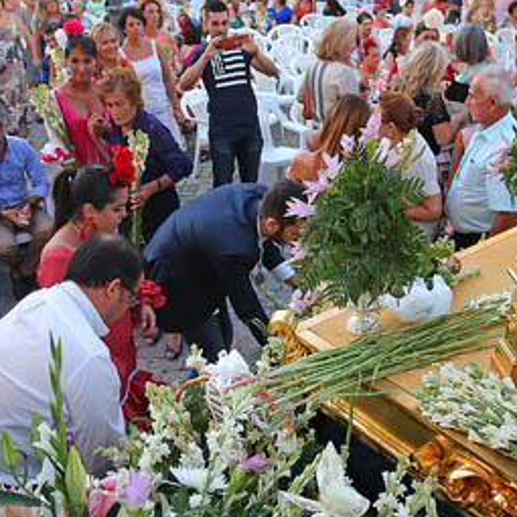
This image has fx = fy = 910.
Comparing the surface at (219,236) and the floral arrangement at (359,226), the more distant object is the surface at (219,236).
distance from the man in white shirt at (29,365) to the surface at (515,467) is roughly 1.26 metres
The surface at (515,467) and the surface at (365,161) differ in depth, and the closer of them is the surface at (515,467).
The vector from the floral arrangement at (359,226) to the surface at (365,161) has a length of 0.20 metres.
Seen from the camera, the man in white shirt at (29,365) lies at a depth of 2.35 metres.
